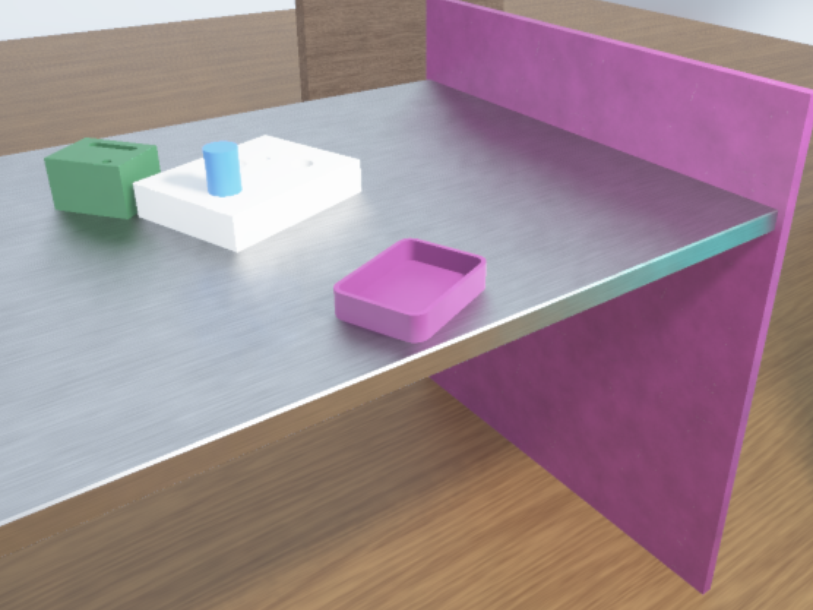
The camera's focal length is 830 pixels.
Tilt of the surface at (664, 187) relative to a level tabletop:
0 deg
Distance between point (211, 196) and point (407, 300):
28.9 cm
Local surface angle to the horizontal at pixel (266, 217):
90 deg
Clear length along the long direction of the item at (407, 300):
13.1 cm
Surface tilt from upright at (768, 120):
0 deg
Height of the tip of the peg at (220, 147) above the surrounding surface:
5.4 cm
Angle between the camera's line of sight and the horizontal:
30 deg
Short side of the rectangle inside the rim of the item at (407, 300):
9.5 cm
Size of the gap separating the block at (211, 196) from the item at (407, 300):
16.7 cm
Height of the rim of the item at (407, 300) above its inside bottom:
2.5 cm
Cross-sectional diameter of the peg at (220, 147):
3.9 cm
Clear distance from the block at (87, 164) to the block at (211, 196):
0.8 cm
